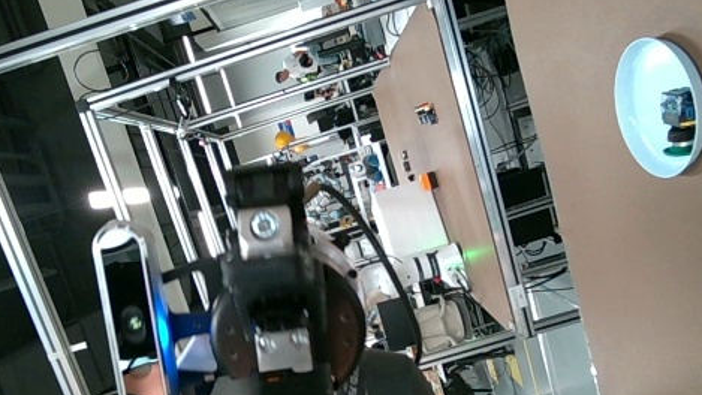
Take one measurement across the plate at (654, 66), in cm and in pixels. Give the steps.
Physical size ≈ 18.0 cm
Edge pixels: (661, 39), (661, 177)
Size in the image = 177 - 39 = 138 px
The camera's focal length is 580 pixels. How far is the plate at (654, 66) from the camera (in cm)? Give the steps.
Distance from the camera = focal length × physical size / size in the image = 580 × 18.0 / 138 = 75.7 cm
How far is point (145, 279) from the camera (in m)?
0.278
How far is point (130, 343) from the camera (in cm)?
28.1
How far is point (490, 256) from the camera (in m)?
2.098
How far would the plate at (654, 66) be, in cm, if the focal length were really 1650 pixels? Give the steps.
Distance from the camera = focal length × physical size / size in the image = 1650 × 18.0 / 138 = 215.2 cm
